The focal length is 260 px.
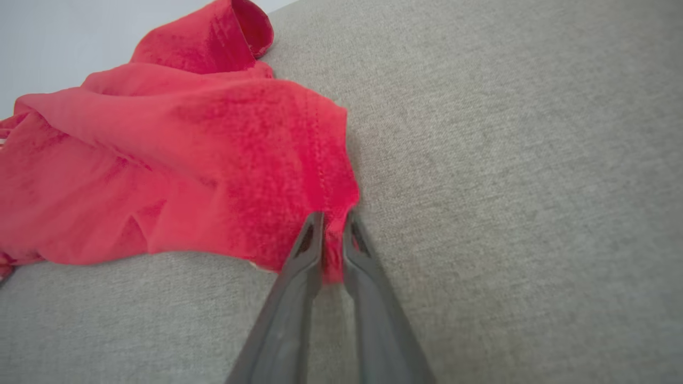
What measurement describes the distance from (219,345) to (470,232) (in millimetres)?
102

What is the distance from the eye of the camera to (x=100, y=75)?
179 mm

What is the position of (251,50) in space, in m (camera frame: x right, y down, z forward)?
(-0.069, -0.124, 0.197)

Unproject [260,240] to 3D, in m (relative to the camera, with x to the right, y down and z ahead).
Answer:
(-0.035, 0.012, 0.110)

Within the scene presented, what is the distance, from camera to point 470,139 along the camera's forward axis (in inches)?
4.22

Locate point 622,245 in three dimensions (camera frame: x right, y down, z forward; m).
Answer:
(0.087, 0.010, 0.076)

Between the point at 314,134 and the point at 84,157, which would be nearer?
the point at 314,134

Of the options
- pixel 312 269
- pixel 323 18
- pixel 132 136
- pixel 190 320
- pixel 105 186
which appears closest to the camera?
pixel 312 269

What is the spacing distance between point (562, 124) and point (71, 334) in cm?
24.2

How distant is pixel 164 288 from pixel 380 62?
0.535 ft

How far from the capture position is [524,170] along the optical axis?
95 mm

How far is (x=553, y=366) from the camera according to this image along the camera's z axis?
70 mm

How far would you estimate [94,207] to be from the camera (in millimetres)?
151

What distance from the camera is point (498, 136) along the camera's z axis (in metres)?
0.104

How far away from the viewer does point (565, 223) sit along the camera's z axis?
0.084m

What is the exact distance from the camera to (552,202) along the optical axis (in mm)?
88

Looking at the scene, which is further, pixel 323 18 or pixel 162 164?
pixel 323 18

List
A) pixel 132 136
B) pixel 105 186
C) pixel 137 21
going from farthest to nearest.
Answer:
pixel 137 21
pixel 105 186
pixel 132 136

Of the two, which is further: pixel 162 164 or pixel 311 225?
pixel 162 164

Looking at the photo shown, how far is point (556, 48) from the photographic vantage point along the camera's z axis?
117 mm

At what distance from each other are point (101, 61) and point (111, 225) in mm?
607

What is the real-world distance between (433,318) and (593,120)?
97 millimetres

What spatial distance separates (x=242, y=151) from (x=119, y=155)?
0.100 m
